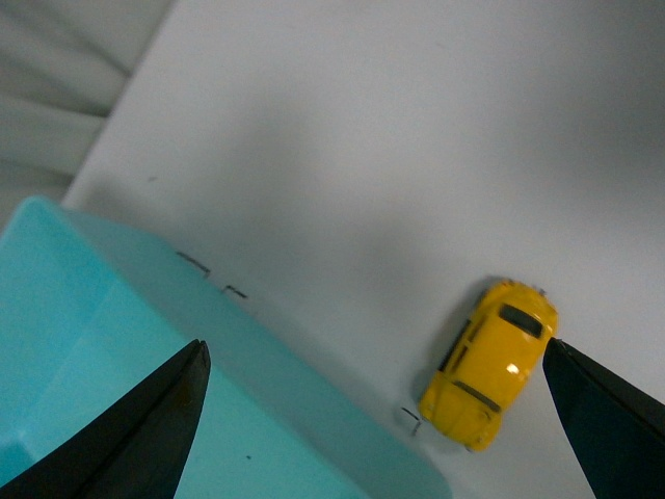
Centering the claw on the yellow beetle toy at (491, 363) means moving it 7.8 cm right and 9.3 cm down.
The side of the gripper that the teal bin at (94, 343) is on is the left.
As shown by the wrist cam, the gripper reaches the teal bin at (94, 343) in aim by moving down.
